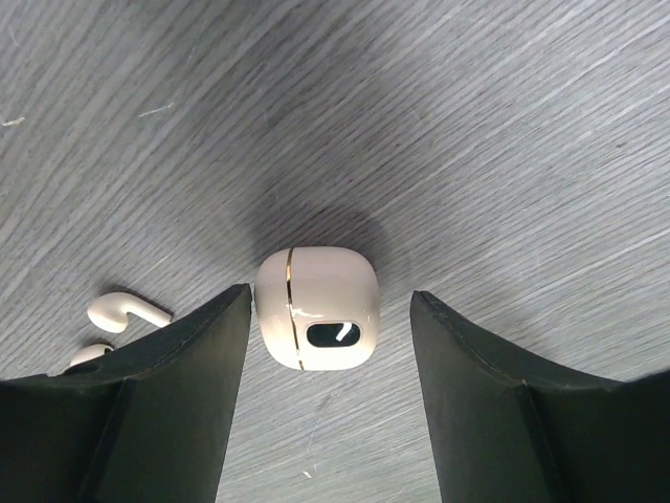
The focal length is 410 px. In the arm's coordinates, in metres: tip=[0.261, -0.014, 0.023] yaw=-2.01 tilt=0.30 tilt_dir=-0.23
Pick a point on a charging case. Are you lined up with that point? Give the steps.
Charging case: pixel (317, 306)
Where the gripper would land: (328, 300)
Gap right in the image ≈ -0.003 m
Gap up in the image ≈ 0.009 m
Image right, in the arm's axes = (cos(yaw), sin(yaw)) = (cos(-2.01), sin(-2.01)) = (-0.425, -0.905)
Image up, in the arm's axes = (-sin(yaw), cos(yaw)) = (0.905, -0.425)
Move = gap right × image right + gap up × image up = -0.003 × (-0.425, -0.905) + 0.009 × (0.905, -0.425) = (0.009, -0.001) m
Target = tip + move = (0.261, -0.014) + (0.009, -0.001) = (0.270, -0.015) m
Length of the move = √(0.009² + (-0.001)²) = 0.009 m
Lined up (within 0.02 m)? 0.009 < 0.02, so yes
